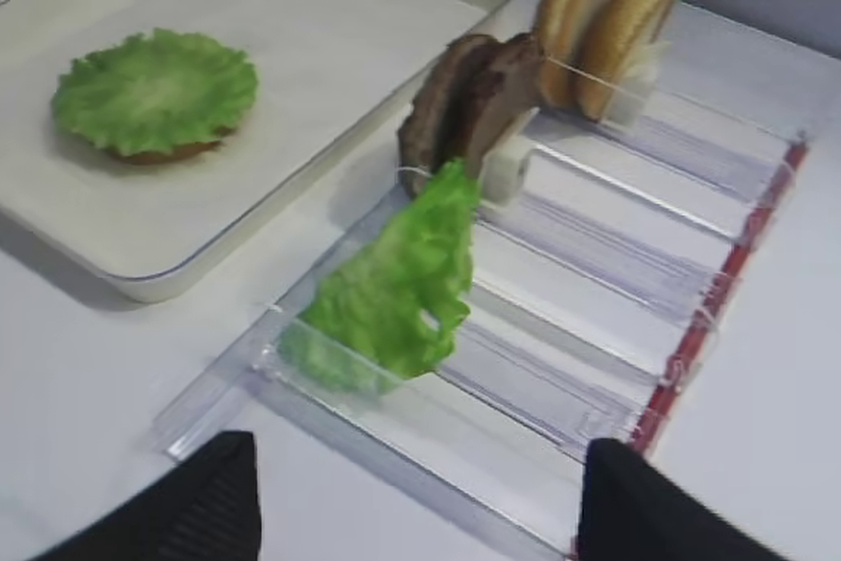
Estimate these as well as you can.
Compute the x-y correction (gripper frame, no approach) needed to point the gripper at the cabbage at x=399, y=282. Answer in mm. left by 11mm and down by 22mm
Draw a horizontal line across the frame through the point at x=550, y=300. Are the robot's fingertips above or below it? below
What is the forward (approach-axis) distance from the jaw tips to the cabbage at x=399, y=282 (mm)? 172mm
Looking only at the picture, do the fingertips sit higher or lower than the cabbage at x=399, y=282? lower
